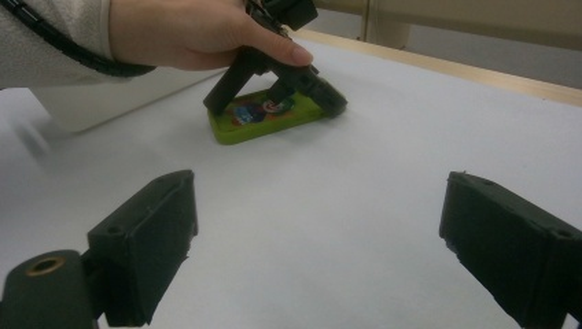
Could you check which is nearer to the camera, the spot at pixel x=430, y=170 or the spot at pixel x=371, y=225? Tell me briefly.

Pretty sure it's the spot at pixel x=371, y=225.

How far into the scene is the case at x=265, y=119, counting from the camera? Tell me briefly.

About 317 mm from the camera.

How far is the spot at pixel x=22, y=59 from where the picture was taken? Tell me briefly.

Estimated at 224 mm.

